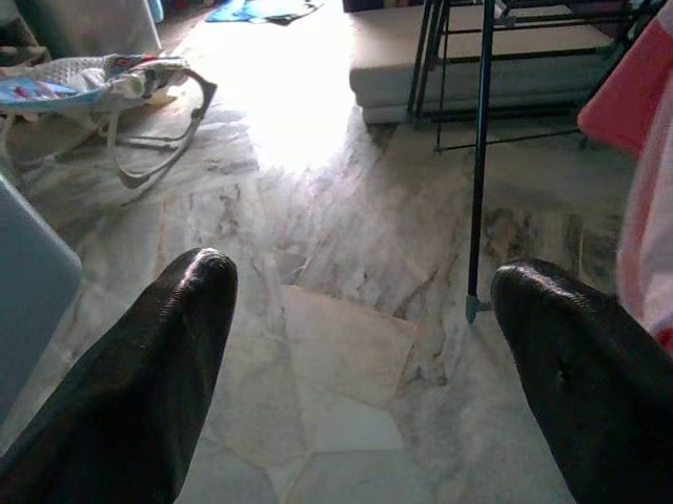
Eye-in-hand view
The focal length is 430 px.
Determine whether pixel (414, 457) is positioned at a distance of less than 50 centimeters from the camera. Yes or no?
No

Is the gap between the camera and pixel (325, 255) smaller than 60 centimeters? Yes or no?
No

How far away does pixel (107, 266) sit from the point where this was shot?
About 101.8 centimeters

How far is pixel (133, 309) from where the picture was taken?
About 7.1 centimeters

